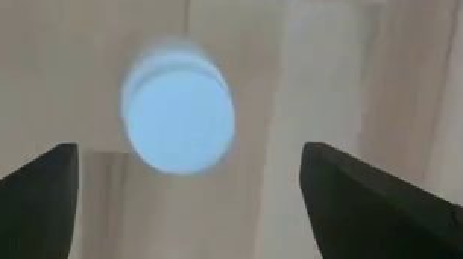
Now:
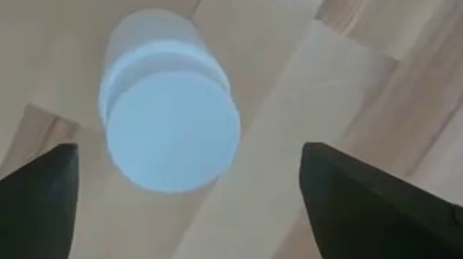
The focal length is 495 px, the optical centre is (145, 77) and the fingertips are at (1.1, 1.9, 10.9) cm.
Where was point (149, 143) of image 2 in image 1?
[164, 135]
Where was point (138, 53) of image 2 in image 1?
[139, 71]
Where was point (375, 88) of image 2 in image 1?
[370, 35]
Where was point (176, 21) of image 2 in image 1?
[174, 40]
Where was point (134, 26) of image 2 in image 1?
[138, 54]
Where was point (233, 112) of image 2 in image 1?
[223, 94]
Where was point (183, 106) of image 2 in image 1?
[180, 98]
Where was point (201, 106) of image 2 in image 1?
[194, 94]
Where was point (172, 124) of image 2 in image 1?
[176, 115]
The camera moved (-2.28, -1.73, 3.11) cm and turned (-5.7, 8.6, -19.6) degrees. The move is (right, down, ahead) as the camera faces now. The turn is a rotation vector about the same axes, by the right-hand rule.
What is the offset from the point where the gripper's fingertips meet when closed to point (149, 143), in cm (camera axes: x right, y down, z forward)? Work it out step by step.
Same point in image 1: (164, 135)
Lens distortion: small
Corrected for the turn = (164, 135) rotated by (5.7, -8.6, 19.6) degrees = (79, 77)
Parallax in x = 79 - 149 = -70 px
Pixels from centre = 79 - 145 = -66 px
Depth = (focal length × move right - pixels from centre × move ahead) / parallax = (495 × (-2.28) - (-66) × 3.11) / (-70) = (-1128.6 - (-205.26)) / (-70) = -923.34 / (-70) = 13.2 cm
Right of the camera = (x - centre x) × depth / focal length = (149 - 145) × 13.2 / 495 = 0.1 cm
Down from the camera = (y - centre y) × depth / focal length = (143 - 77) × 13.2 / 495 = 1.8 cm
From the fingertips = (right, down, depth) - fingertips = (0.1, 1.8, 13.2) - (1.1, 1.9, 10.9) = (-1.0, -0.1, 2.3) cm
Would closing now pinch that exact spot? no
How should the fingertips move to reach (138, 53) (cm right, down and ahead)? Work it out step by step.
Same point in image 1: (139, 71)
Lens distortion: small
Corrected for the turn = (139, 71) rotated by (5.7, -8.6, 19.6) degrees = (76, 8)
Parallax in x = 76 - 138 = -62 px
Pixels from centre = 76 - 145 = -69 px
Depth = (focal length × move right - pixels from centre × move ahead) / parallax = (495 × (-2.28) - (-69) × 3.11) / (-62) = (-1128.6 - (-214.59)) / (-62) = -914.01 / (-62) = 14.7 cm
Right of the camera = (x - centre x) × depth / focal length = (138 - 145) × 14.7 / 495 = -0.2 cm
Down from the camera = (y - centre y) × depth / focal length = (53 - 77) × 14.7 / 495 = -0.7 cm
From the fingertips = (right, down, depth) - fingertips = (-0.2, -0.7, 14.7) - (1.1, 1.9, 10.9) = (-1.3, -2.6, 3.8) cm
Would closing now pinch that exact spot? no
